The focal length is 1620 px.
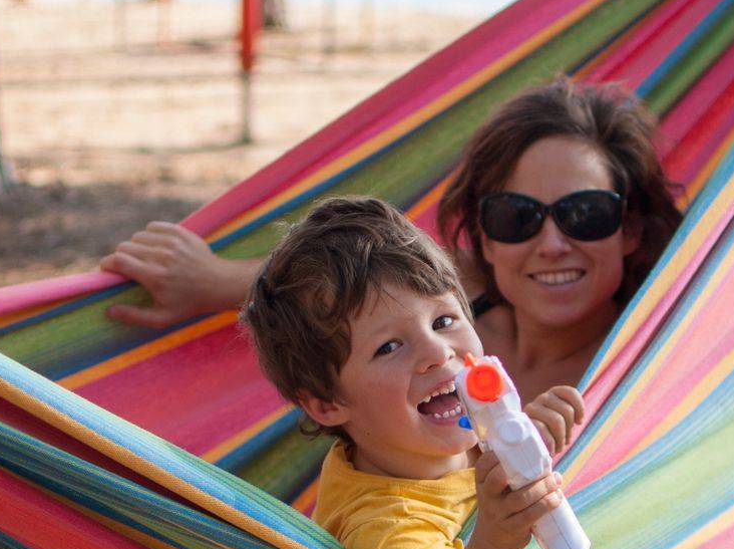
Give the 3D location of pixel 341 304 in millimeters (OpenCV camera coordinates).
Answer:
(-22, 26, 1383)

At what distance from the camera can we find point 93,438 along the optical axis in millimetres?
1355

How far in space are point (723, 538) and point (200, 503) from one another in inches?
24.0

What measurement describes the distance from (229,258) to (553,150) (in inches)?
17.2

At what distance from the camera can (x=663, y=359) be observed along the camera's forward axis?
1.64m

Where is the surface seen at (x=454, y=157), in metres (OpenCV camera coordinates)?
(0.12, -0.16, 2.23)

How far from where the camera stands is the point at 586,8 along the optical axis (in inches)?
93.3

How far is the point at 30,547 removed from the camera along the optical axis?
141 centimetres

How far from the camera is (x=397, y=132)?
2.23 meters

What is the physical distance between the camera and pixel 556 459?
1436mm

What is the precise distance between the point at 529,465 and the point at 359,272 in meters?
0.33

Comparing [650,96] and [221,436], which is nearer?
[221,436]

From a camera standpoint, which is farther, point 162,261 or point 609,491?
point 162,261

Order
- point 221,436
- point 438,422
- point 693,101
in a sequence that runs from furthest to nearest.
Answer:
point 693,101
point 221,436
point 438,422

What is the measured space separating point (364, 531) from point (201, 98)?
6.08 m

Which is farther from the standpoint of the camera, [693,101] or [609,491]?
[693,101]

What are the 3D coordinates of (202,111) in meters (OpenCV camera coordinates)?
(-0.71, -0.70, 6.98)

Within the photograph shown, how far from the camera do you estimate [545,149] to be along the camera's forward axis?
192 centimetres

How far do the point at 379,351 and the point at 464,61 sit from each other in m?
1.01

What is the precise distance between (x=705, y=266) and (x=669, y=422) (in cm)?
19

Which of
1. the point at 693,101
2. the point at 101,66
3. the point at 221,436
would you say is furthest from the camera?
the point at 101,66

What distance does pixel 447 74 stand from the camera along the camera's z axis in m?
2.30

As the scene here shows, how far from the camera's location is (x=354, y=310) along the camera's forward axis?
138 centimetres
